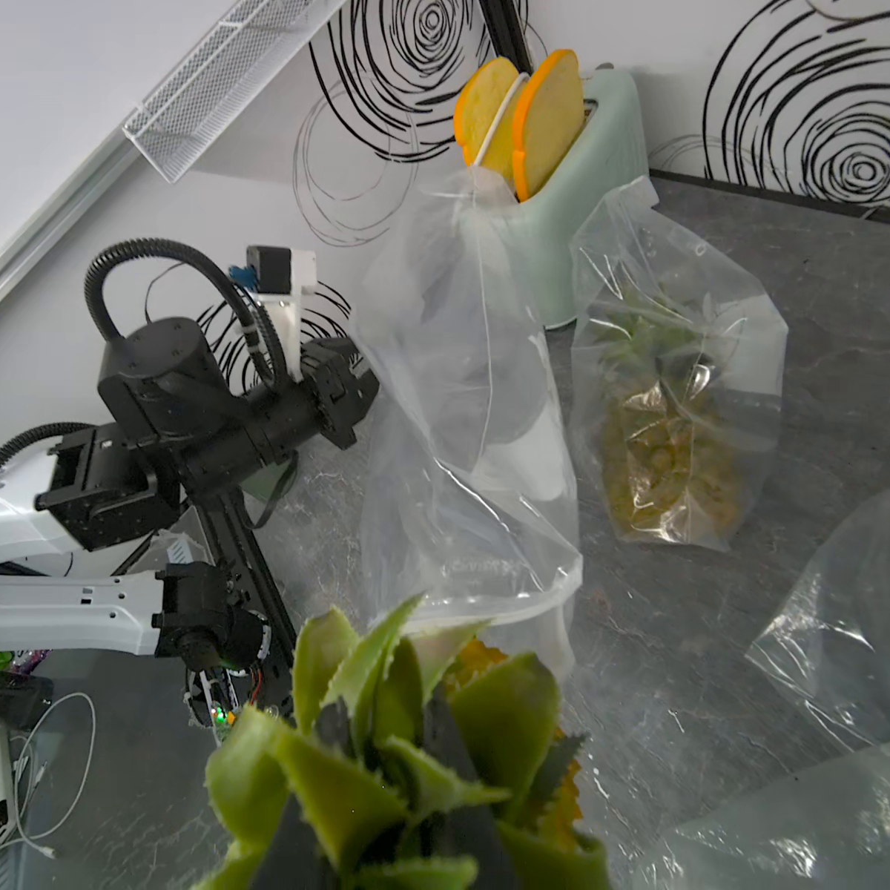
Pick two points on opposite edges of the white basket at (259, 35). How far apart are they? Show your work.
Actual span ≈ 8.1 cm
Edges: (202, 40), (257, 93)
Span in the image = √((257 - 202)² + (93 - 40)²) = 76 px
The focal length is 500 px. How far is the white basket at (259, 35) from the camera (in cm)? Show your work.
Depth = focal length · actual span / span in the image = 500 · 8.1 / 76 = 53.3 cm
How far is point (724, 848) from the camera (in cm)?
32.3
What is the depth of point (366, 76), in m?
0.655
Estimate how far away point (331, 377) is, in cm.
36.6
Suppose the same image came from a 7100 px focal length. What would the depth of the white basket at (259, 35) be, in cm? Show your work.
Depth = focal length · actual span / span in the image = 7100 · 8.1 / 76 = 756.7 cm
